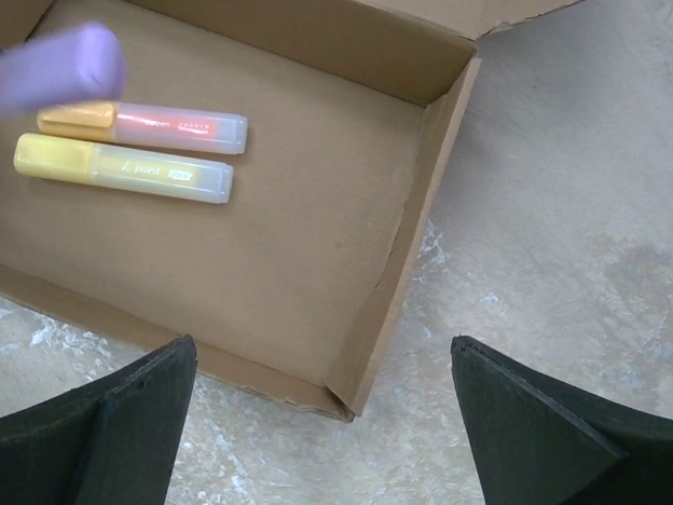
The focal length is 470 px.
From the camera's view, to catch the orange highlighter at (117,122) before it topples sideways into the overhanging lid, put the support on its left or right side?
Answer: right
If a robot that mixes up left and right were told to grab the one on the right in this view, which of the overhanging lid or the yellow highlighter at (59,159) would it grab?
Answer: the yellow highlighter
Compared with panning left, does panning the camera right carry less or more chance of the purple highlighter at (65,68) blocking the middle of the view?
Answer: less
